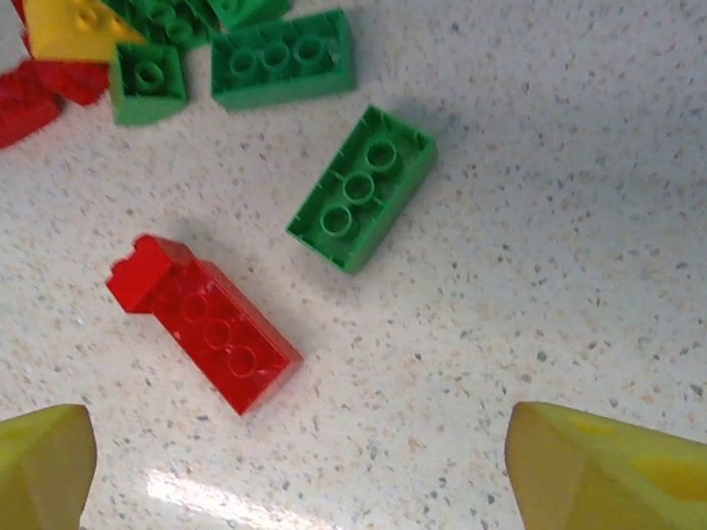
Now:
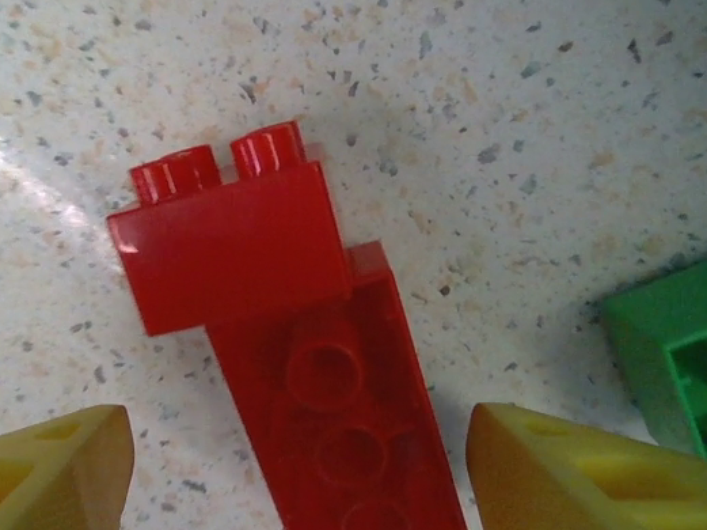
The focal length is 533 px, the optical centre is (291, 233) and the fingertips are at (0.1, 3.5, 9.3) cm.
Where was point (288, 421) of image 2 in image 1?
[190, 332]
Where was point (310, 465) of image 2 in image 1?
[205, 346]
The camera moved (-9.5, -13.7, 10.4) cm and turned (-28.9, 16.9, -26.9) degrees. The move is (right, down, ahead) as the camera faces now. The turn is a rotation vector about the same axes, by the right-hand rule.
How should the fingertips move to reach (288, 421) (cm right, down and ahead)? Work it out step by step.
Match in image 1: (190, 332)
Lens distortion: small
Without the rotation = (190, 332) rotated by (28.9, -16.9, 26.9) degrees = (31, -52)
Parallax in y = -52 - 421 = -473 px
Pixels from centre = -52 - 233 = -285 px
Depth = (focal length × move down - pixels from centre × move ahead) / parallax = (533 × (-13.7) - (-285) × 10.4) / (-473) = (-7302.1 - (-2964)) / (-473) = -4338.1 / (-473) = 9.2 cm
Right of the camera = (x - centre x) × depth / focal length = (288 - 291) × 9.2 / 533 = -0.1 cm
Down from the camera = (y - centre y) × depth / focal length = (421 - 233) × 9.2 / 533 = 3.2 cm
Offset = (right, down, depth) - fingertips = (-0.1, 3.2, 9.2) - (0.1, 3.5, 9.3) = (-0.2, -0.3, -0.1) cm
Between the fingers? yes
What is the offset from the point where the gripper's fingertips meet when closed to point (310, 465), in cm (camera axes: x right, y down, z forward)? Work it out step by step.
Match in image 1: (205, 346)
Lens distortion: small
Without the rotation = (205, 346) rotated by (28.9, -16.9, 26.9) degrees = (44, -26)
Parallax in y = -26 - 465 = -491 px
Pixels from centre = -26 - 233 = -259 px
Depth = (focal length × move down - pixels from centre × move ahead) / parallax = (533 × (-13.7) - (-259) × 10.4) / (-491) = (-7302.1 - (-2693.6)) / (-491) = -4608.5 / (-491) = 9.4 cm
Right of the camera = (x - centre x) × depth / focal length = (310 - 291) × 9.4 / 533 = 0.3 cm
Down from the camera = (y - centre y) × depth / focal length = (465 - 233) × 9.4 / 533 = 4.1 cm
Offset = (right, down, depth) - fingertips = (0.3, 4.1, 9.4) - (0.1, 3.5, 9.3) = (0.2, 0.6, 0.1) cm
Between the fingers? yes
